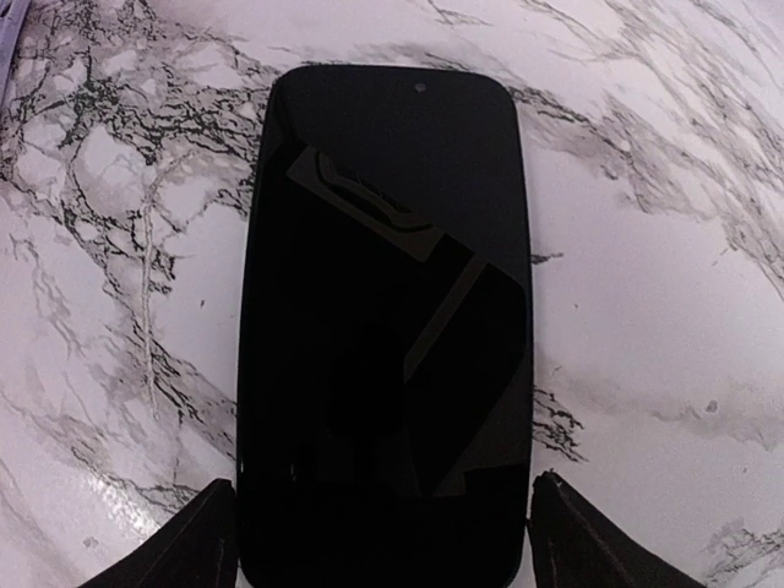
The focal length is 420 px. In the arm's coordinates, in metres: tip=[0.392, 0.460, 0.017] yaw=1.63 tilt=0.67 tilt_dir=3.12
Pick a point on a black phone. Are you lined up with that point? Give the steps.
Black phone: at (385, 392)
Going straight down, the gripper lands at: (386, 505)
Error right in the image ≈ 0.000 m
Error up in the image ≈ 0.028 m
Image right, in the arm's axes = (cos(yaw), sin(yaw)) = (cos(1.63), sin(1.63)) = (-0.059, 0.998)
Image up, in the arm's axes = (-sin(yaw), cos(yaw)) = (-0.998, -0.059)
Move = error right * image right + error up * image up = 0.000 * (-0.059, 0.998) + 0.028 * (-0.998, -0.059) = (-0.028, -0.002) m
Target = tip + move = (0.392, 0.460) + (-0.028, -0.002) = (0.364, 0.458) m
Distance to move = sqrt((-0.028)^2 + (-0.002)^2) = 0.028 m
Lined up (within 0.02 m)? 0.028 >= 0.02, so no
